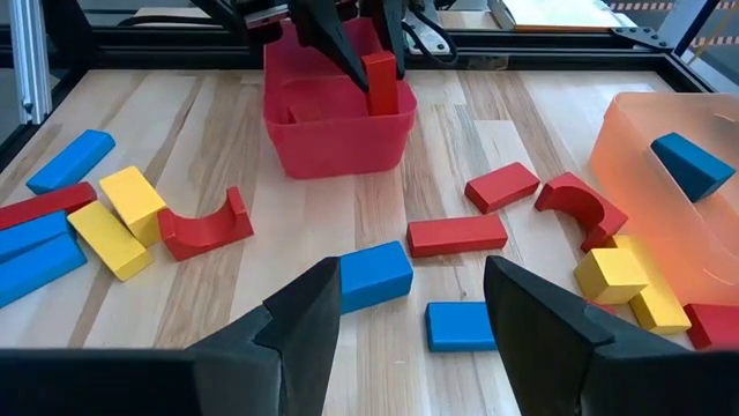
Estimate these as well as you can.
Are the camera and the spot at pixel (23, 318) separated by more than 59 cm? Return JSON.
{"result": false}
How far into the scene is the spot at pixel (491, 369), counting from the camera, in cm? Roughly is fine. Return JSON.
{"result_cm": 24}
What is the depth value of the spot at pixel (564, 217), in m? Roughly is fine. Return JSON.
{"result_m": 0.32}
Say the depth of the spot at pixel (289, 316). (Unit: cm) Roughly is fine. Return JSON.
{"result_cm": 7}
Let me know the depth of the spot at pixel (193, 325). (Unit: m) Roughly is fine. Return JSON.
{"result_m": 0.25}
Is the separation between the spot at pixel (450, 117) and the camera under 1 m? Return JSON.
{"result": true}
